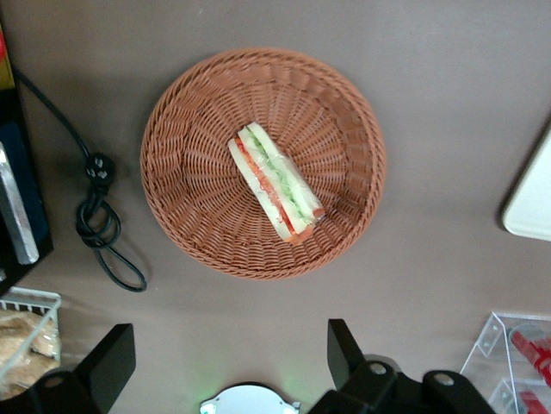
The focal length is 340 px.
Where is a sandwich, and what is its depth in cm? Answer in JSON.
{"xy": [294, 209], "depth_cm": 35.1}
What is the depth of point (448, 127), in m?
0.434
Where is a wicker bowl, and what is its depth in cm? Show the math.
Pixel: (314, 114)
Edge pixels: (141, 163), (385, 163)
Apparent span = 385 - 141 = 244 px
Actual span ~ 28.9 cm
Distance = focal length * actual span / apparent span = 340 * 28.9 / 244 = 40.3 cm
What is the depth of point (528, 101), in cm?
42.2
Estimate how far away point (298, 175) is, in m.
0.380
